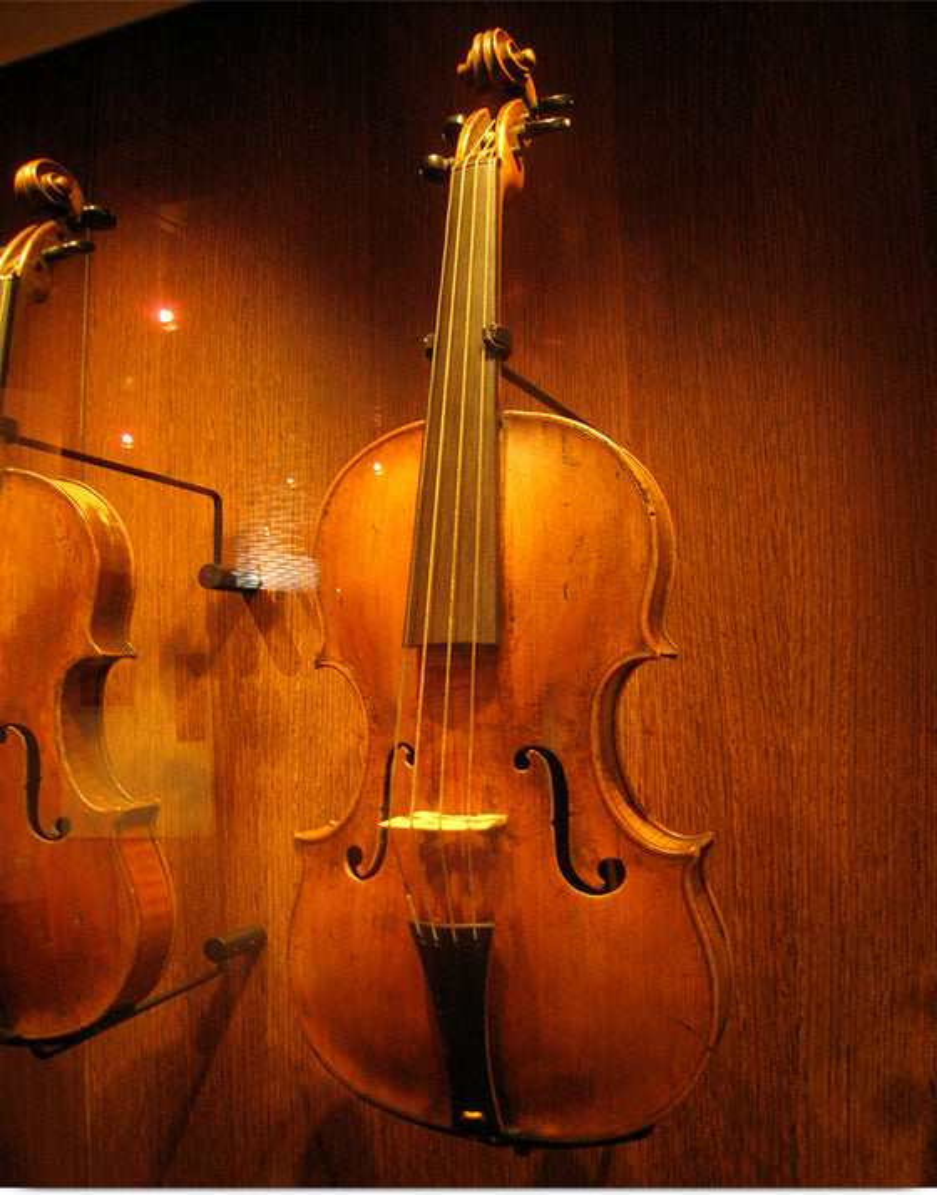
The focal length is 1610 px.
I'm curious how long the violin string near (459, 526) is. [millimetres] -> 409 millimeters
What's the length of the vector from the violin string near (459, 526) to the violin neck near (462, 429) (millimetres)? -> 50 millimeters
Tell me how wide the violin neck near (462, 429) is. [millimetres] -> 34 millimeters
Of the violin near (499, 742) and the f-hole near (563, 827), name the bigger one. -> The violin
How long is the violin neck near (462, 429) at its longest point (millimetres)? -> 237 millimeters
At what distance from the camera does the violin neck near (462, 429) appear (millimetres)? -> 791 millimeters
